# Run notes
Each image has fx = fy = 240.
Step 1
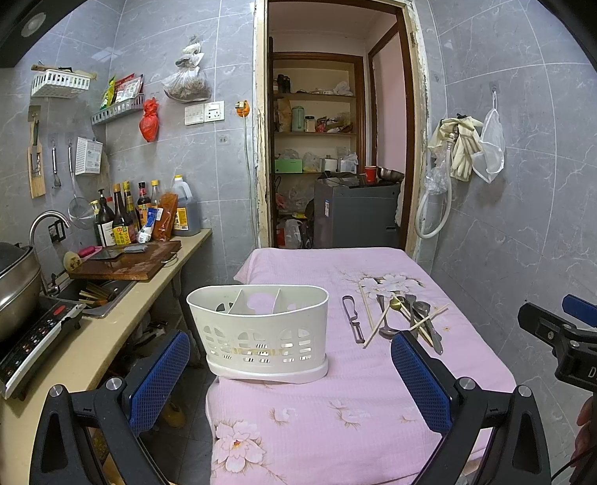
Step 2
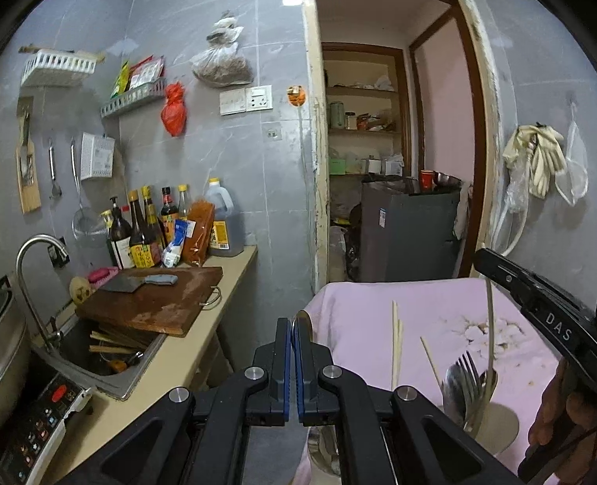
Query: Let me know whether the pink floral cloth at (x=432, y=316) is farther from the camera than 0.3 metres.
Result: yes
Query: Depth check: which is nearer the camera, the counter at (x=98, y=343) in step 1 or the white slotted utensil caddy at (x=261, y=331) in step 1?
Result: the white slotted utensil caddy
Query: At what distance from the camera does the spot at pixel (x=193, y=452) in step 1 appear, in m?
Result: roughly 0.613 metres
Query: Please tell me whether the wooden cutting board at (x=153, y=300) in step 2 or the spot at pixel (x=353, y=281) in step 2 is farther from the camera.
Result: the spot at pixel (x=353, y=281) in step 2
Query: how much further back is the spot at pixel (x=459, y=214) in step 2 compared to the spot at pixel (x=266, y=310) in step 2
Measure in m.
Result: roughly 0.164 metres
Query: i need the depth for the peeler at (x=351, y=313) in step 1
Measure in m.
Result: roughly 0.465 metres
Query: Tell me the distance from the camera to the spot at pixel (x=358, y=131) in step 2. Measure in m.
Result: roughly 1.864 metres
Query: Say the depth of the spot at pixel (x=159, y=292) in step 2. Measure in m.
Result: roughly 0.502 metres
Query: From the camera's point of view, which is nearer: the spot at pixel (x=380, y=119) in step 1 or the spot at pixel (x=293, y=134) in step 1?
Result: the spot at pixel (x=380, y=119) in step 1
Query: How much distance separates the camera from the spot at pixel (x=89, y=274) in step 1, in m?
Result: roughly 0.545 metres
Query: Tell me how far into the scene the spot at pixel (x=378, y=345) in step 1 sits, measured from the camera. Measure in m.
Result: roughly 0.369 metres
